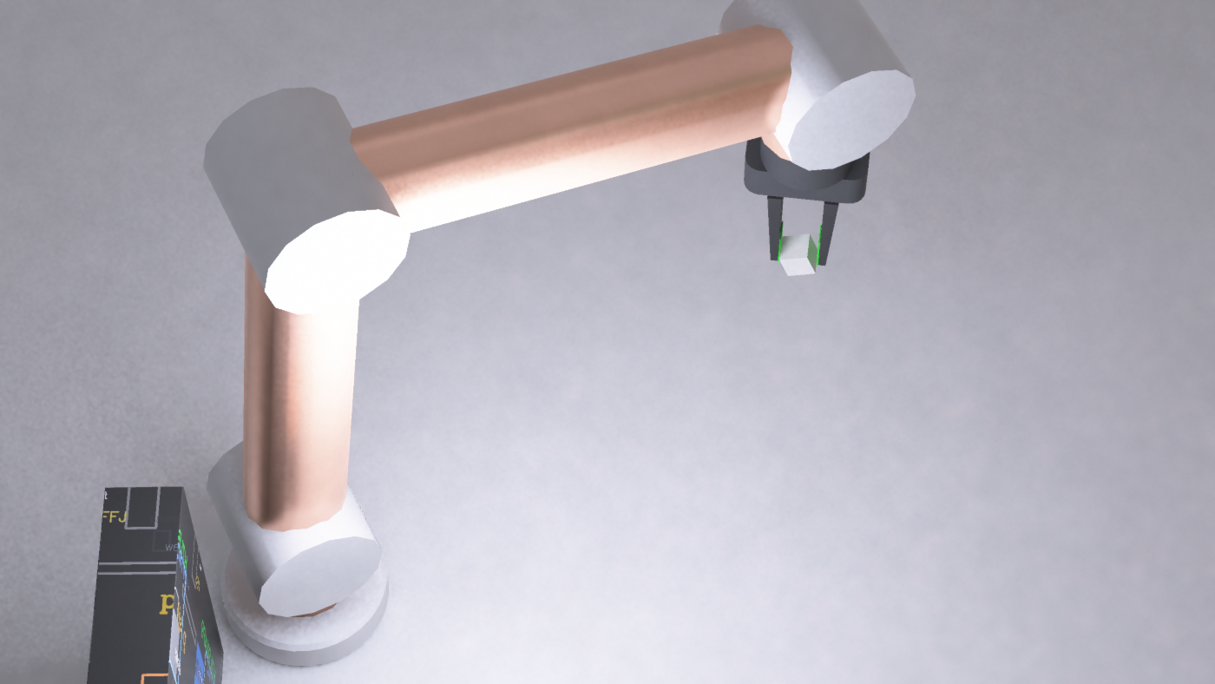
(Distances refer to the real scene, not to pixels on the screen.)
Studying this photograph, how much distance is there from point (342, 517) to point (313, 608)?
9.8 cm

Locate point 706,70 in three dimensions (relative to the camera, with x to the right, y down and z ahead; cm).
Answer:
(7.0, -19.3, 198.1)

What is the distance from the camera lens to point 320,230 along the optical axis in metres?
1.838

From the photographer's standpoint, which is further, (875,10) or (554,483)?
(875,10)

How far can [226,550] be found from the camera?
2365 millimetres

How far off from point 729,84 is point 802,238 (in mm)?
302

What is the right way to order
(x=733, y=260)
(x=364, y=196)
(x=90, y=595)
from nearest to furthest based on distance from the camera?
(x=364, y=196) < (x=90, y=595) < (x=733, y=260)

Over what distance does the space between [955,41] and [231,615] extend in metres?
0.906

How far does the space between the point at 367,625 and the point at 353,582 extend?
0.072m

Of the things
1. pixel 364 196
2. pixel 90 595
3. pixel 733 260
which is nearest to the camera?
pixel 364 196

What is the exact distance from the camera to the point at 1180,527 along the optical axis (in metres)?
2.384

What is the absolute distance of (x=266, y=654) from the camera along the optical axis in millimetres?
2297

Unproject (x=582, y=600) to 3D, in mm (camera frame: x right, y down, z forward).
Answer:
(-21, 217, 2342)

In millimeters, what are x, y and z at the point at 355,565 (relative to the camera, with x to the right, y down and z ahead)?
(-201, 178, 2220)

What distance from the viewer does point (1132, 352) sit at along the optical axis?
248.0cm

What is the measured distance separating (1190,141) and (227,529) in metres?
0.991

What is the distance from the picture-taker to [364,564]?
7.300 feet

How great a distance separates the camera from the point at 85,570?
7.722ft

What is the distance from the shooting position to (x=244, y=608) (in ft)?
7.534

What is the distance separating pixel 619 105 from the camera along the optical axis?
76.88 inches

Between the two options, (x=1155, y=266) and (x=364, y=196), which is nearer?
(x=364, y=196)

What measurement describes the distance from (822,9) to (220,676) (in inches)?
29.60
